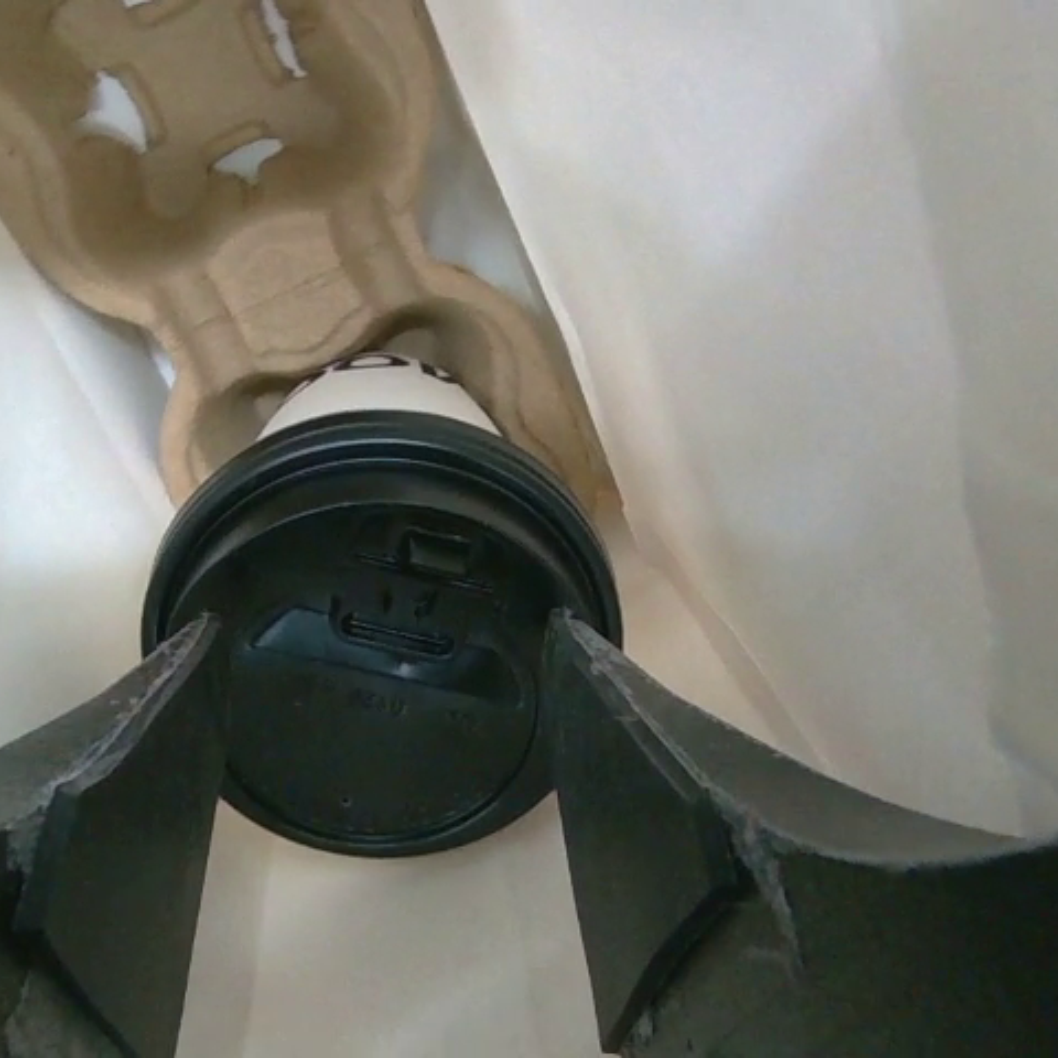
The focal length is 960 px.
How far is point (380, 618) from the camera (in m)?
0.162
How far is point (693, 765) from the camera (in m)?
0.088
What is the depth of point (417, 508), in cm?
15.4
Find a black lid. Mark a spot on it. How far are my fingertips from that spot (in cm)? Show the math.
Where the fingertips would meet: pixel (386, 639), depth ≈ 15.0 cm
Black lid: pixel (384, 545), depth ≈ 15.8 cm
Ahead = object depth − fingertip depth = 15.8 − 15.0 = 0.8 cm
Right of the fingertips ≈ 0.0 cm
Down from the fingertips ≈ -1.5 cm
Total distance = √(ahead² + right² + down²) = √(0.8² + 0.0² + (-1.5)²) = 1.7 cm
